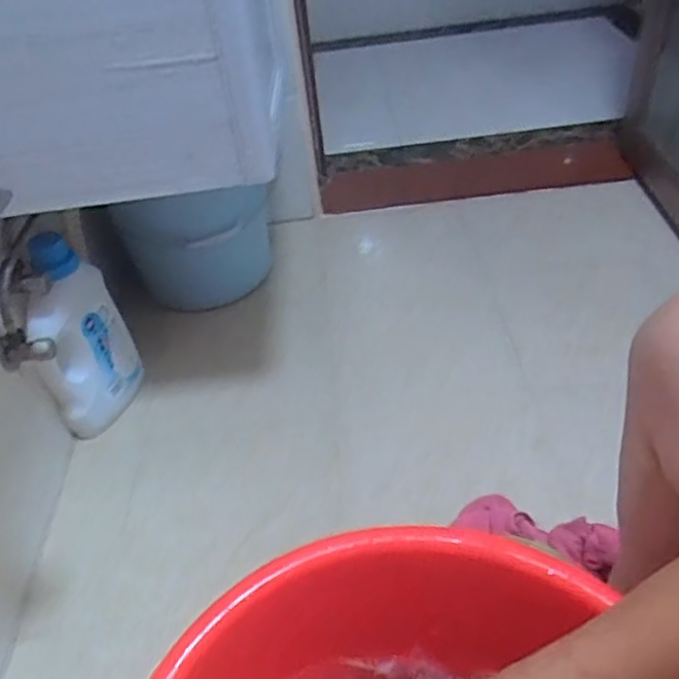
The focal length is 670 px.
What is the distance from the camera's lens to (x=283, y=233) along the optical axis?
1.431 metres

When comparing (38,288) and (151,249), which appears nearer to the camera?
(38,288)

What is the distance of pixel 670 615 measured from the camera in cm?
33.2

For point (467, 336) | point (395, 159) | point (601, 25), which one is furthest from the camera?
point (601, 25)

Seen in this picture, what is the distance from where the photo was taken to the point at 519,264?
1.223 meters

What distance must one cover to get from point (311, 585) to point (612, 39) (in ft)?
8.336

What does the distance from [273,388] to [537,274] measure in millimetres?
524

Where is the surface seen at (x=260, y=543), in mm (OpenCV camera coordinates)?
(-106, 276, 899)

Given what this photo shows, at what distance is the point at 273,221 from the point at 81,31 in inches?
30.08

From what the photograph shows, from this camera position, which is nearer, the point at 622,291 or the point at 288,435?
the point at 288,435

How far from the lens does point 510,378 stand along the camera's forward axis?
104.3 cm

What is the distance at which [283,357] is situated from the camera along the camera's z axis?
1.107 m

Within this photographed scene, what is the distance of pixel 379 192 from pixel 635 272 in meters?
0.681

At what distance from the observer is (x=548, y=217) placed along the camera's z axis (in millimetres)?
1331

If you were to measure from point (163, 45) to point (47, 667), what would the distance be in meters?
0.689

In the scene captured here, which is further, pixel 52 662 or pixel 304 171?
pixel 304 171

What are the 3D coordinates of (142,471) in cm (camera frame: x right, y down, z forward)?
(-28.4, 19.1, 96.1)

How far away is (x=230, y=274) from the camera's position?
50.51 inches

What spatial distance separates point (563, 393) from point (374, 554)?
647mm

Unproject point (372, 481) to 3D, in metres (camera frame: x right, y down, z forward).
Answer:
(0.048, 0.205, 0.959)

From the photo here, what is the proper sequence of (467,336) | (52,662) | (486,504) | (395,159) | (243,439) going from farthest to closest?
(395,159) → (467,336) → (243,439) → (486,504) → (52,662)

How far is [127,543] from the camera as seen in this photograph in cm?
86.2

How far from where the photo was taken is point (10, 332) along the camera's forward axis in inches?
34.39
